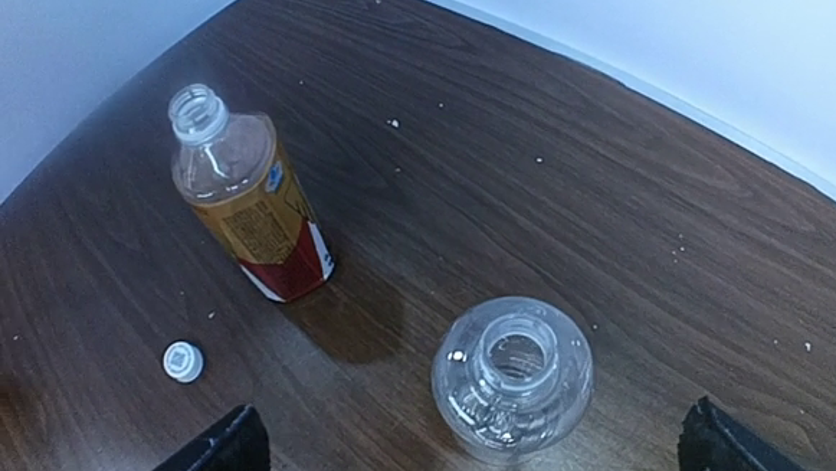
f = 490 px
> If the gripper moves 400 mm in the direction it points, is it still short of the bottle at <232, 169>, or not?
No.
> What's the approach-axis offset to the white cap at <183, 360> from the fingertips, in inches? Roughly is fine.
7 in more.
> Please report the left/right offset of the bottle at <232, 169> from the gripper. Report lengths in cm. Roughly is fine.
Close to 13 cm to the left.
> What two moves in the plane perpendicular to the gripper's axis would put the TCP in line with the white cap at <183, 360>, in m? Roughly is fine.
The gripper should go 0.22 m to the left and 0.16 m down.
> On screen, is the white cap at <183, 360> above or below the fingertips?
The white cap at <183, 360> appears above the fingertips in the 2D image.
